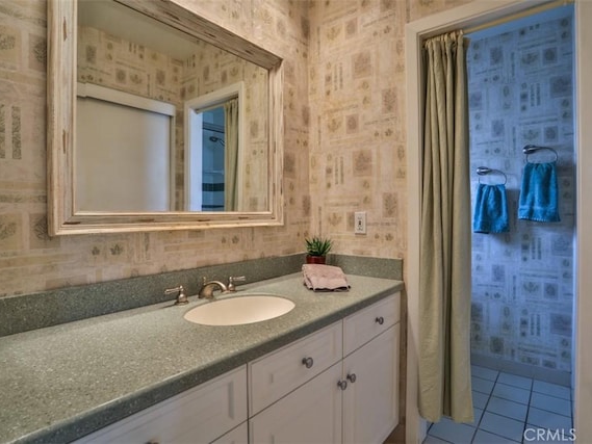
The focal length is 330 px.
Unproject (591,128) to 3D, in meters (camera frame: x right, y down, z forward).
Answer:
(1.09, -0.34, 1.20)

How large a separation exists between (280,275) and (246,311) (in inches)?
15.9

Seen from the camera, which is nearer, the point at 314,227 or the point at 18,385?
the point at 18,385

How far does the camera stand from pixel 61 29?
957mm

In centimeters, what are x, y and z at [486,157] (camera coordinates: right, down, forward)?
(149, -50, 254)

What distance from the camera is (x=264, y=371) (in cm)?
88

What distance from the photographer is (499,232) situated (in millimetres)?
2419

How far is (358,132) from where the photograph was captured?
1.77 meters

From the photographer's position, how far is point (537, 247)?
2.33 meters

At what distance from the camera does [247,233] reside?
1.57 m

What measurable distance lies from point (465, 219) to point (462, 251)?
0.15 metres

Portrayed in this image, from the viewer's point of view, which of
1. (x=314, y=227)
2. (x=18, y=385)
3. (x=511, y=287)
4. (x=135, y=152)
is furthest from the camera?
(x=511, y=287)

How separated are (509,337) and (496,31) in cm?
212

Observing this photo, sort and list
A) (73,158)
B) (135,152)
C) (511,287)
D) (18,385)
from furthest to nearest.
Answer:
(511,287) → (135,152) → (73,158) → (18,385)

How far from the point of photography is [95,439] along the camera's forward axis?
565 mm

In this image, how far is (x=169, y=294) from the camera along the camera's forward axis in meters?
1.21

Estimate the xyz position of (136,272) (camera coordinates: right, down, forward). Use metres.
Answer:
(-0.56, 0.18, 1.15)

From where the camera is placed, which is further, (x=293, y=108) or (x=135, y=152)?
(x=293, y=108)

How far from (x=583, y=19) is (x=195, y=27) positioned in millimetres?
1482

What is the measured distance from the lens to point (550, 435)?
1750mm

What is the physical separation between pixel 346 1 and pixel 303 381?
191cm

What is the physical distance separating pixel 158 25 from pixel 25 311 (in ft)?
3.50
